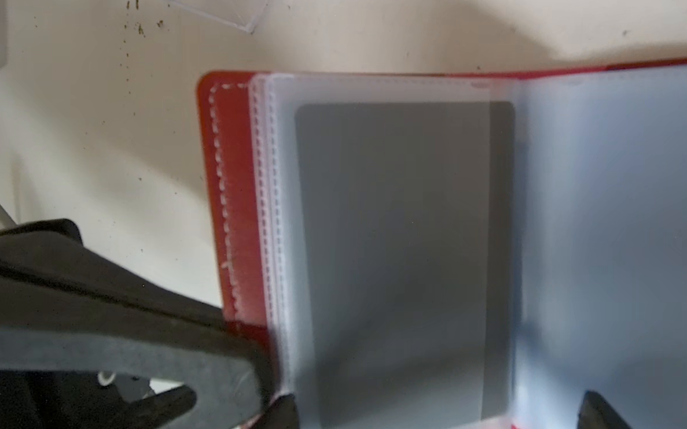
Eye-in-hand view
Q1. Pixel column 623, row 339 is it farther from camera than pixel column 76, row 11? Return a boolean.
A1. False

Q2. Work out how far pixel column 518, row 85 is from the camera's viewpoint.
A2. Approx. 91 mm.

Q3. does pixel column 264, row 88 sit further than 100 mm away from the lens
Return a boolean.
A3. False

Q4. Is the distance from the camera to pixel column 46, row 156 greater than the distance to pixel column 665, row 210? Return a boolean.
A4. True

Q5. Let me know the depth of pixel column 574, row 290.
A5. Approx. 91 mm.

